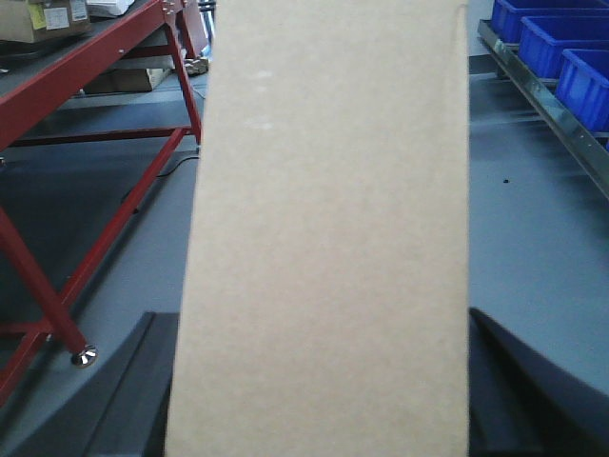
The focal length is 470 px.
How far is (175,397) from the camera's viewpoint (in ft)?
0.247

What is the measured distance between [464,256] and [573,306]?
4.345 feet

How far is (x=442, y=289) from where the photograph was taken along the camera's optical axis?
0.249ft

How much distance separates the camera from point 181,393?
75 millimetres

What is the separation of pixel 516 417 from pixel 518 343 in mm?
15

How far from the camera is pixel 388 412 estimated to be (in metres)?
0.073

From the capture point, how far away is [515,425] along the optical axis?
2.93 inches

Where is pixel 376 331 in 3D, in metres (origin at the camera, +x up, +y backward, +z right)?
(-0.019, -0.075, 0.012)

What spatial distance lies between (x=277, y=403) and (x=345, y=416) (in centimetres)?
1.1

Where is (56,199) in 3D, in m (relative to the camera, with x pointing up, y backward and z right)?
(0.063, -2.203, -1.152)

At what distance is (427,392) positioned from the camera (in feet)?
0.240

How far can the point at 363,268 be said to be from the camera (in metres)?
0.076

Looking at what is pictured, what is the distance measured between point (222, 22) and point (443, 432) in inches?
3.09

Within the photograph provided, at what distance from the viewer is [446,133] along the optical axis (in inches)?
3.13

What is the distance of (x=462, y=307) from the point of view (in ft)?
0.246

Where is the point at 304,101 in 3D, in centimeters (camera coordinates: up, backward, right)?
(2.0, -8.2, 0.0)

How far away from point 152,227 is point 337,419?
1.993 meters

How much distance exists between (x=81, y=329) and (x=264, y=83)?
62.50 inches
